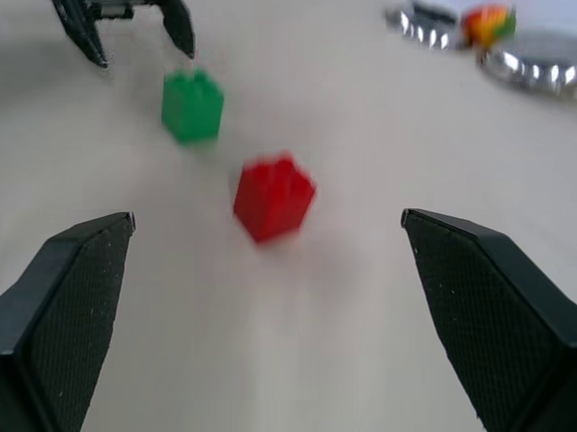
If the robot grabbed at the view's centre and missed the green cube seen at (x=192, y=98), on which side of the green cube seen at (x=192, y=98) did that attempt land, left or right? right
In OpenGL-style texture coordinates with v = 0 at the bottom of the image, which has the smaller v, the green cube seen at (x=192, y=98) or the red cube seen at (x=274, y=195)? the red cube
